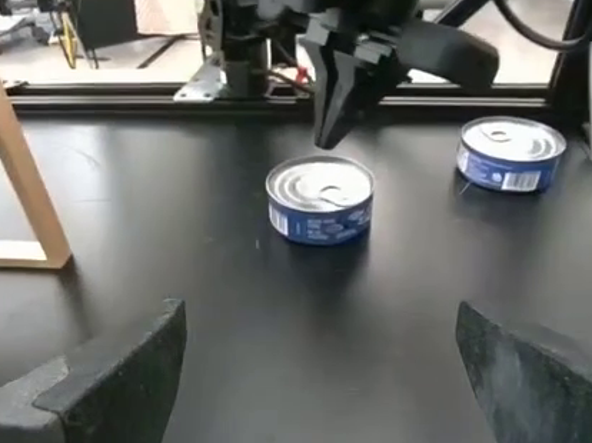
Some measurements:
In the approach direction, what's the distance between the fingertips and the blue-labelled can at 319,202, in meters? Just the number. 0.236
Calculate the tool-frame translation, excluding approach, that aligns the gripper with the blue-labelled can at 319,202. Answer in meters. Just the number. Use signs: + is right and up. (0.017, -0.037)
